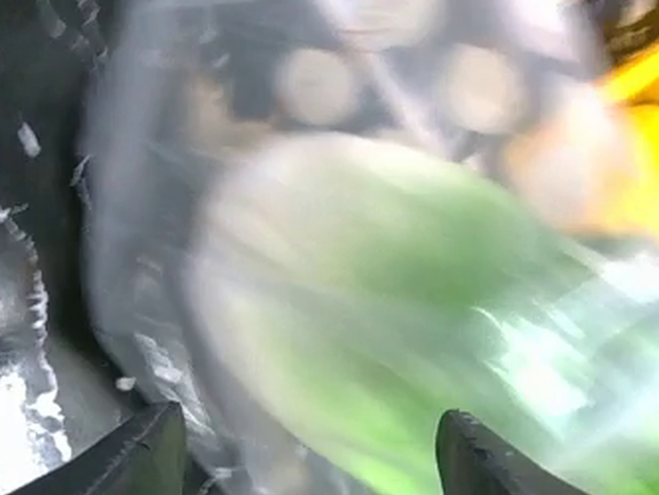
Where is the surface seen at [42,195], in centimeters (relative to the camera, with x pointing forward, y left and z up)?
(27.8, 10.3, 1.8)

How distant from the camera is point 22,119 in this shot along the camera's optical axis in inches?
10.87

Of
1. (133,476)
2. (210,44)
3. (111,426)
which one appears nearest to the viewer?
(133,476)

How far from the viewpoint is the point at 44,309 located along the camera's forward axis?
0.276m

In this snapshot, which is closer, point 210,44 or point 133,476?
point 133,476

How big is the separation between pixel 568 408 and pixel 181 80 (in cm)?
21.5

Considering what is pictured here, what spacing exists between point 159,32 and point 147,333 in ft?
0.384

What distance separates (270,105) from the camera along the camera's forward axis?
0.336m

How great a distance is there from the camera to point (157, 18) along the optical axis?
0.308m

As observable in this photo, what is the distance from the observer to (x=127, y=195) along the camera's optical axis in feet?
0.974

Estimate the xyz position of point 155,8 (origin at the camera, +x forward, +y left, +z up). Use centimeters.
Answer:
(30.8, 6.7, 9.2)

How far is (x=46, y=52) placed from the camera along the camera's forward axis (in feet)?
0.927

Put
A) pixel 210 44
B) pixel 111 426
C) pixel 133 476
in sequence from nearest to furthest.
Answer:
pixel 133 476, pixel 111 426, pixel 210 44

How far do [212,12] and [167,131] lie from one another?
2.12 inches

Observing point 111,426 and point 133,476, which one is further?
point 111,426

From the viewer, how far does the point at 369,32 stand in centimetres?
34.5

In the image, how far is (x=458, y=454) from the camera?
0.130 meters

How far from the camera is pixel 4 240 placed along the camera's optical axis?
270 mm

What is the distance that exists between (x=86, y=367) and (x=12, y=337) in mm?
29

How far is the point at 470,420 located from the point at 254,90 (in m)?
0.227

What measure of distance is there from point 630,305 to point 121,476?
0.104 m

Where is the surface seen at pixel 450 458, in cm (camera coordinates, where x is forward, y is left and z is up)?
(13.9, -2.2, -3.9)
